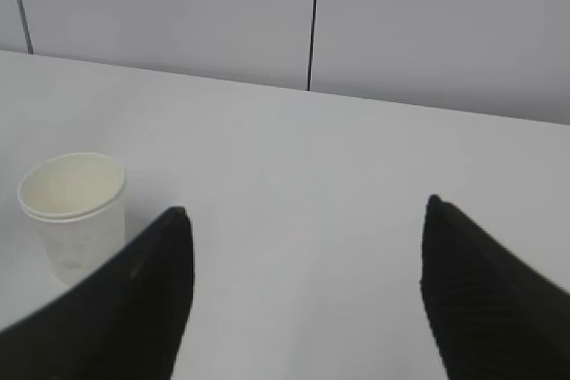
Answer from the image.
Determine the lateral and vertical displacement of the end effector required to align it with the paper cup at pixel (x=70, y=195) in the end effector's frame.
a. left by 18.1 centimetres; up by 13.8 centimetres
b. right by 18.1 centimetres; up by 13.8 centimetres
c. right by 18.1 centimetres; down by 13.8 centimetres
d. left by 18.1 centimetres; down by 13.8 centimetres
d
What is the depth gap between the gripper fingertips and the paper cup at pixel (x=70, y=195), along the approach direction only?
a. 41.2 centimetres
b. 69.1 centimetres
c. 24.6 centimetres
c
